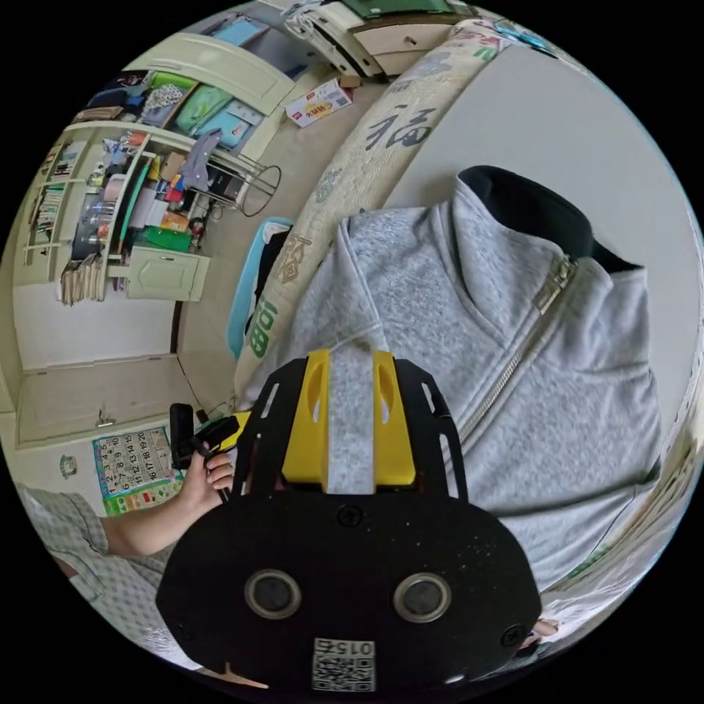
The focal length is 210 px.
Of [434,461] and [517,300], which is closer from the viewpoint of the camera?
[434,461]

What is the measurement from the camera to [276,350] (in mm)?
242

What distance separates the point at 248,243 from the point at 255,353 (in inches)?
43.59

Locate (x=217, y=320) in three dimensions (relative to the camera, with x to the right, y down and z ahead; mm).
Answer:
(-950, -271, 1242)

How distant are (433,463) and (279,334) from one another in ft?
0.762

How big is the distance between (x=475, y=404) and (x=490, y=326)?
6.1 centimetres

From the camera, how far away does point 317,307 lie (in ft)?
0.669

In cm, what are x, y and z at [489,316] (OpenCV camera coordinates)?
(10.3, -3.2, 13.5)

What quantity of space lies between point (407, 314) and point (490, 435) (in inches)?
4.77

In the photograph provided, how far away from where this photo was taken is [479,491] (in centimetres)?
14.1

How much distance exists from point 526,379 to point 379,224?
0.599 ft

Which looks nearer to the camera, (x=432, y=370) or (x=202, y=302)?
(x=432, y=370)

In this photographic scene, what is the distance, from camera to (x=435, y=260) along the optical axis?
0.151 meters

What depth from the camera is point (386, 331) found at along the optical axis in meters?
0.177

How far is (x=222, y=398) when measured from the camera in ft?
4.204

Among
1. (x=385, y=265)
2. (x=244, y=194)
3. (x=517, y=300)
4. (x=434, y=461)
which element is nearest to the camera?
(x=434, y=461)

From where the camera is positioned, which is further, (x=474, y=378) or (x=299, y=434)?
(x=474, y=378)

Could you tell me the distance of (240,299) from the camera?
631mm

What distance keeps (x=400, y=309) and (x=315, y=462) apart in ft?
0.462

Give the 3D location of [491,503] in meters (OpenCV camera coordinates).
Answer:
(0.125, 0.131, 0.135)

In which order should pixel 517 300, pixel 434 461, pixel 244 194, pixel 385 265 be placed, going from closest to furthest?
pixel 434 461 < pixel 517 300 < pixel 385 265 < pixel 244 194

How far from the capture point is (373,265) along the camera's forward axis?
17.7 cm

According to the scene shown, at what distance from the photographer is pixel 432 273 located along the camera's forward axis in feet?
0.505
